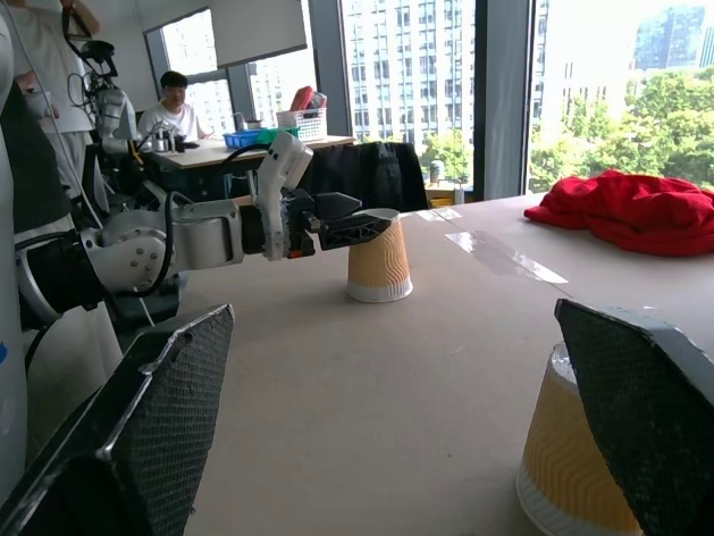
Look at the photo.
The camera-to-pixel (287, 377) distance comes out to 36.5 cm.
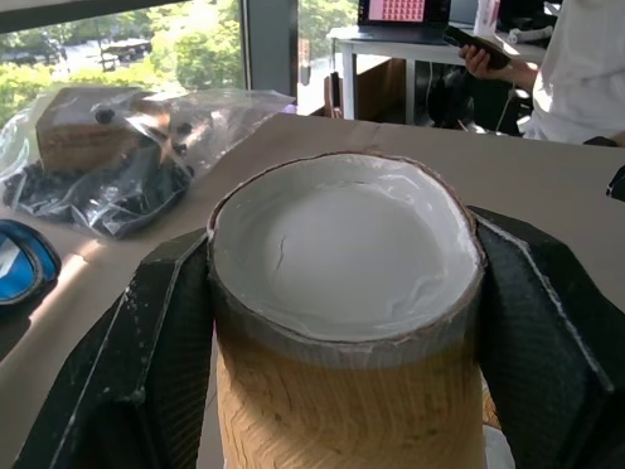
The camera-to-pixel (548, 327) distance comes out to 6.6 cm.
